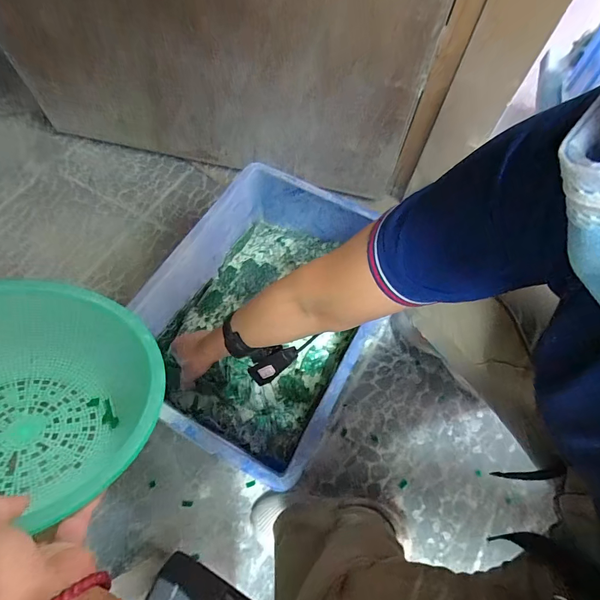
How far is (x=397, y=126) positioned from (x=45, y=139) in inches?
36.89

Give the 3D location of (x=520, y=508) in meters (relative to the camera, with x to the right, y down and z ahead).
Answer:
(0.372, 0.352, 0.617)

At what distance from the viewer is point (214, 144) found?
85.1 centimetres

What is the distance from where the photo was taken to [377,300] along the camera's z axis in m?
0.323

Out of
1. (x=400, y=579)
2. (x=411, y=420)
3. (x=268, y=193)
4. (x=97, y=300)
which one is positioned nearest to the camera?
(x=400, y=579)

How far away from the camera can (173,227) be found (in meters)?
0.837

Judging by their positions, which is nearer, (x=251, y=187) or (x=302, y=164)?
(x=251, y=187)

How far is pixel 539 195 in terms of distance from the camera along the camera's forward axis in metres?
0.239

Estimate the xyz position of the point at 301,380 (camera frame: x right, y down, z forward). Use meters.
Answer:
(0.002, 0.138, 0.625)

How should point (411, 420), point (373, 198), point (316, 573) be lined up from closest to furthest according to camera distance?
point (316, 573) → point (411, 420) → point (373, 198)

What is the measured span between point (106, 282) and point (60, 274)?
0.335ft

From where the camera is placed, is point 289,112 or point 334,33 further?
point 289,112

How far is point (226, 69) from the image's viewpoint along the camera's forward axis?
682 mm

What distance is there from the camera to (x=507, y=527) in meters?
0.606

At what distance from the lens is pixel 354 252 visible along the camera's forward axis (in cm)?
34.2

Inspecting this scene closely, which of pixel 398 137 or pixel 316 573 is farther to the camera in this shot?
pixel 398 137

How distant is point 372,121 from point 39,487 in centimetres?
71.8

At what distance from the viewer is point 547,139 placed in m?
0.226

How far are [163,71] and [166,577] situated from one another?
814 mm

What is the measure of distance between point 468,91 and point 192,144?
59.5cm

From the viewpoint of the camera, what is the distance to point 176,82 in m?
0.725

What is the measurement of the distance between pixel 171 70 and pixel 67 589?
0.793 metres

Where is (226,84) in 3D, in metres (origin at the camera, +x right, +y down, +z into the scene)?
(-0.143, -0.419, 0.709)
